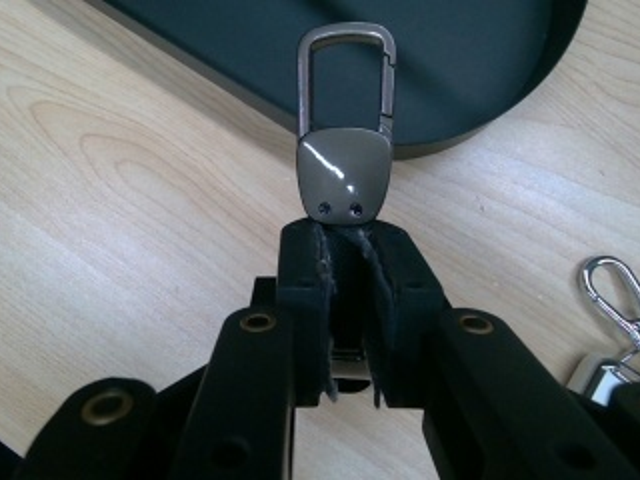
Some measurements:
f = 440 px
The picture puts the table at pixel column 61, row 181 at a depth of 7.9 inches.
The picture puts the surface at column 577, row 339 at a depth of 7.7 inches.
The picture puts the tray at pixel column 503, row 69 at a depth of 7.8 inches.
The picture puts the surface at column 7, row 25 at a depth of 8.0 inches.
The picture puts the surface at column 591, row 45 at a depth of 7.9 inches.
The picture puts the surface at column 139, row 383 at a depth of 2.5 inches.
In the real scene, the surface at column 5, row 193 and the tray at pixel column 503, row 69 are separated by 9.4 inches, point to point.
